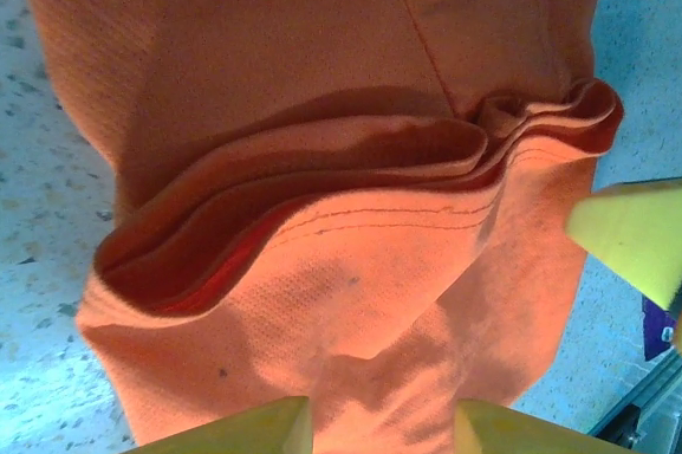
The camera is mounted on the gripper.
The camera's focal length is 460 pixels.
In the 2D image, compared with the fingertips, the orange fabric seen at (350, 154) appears higher.
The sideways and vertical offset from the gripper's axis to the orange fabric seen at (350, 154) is 1.0cm to the left and 3.8cm up.
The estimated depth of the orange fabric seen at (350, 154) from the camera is 13.2cm.
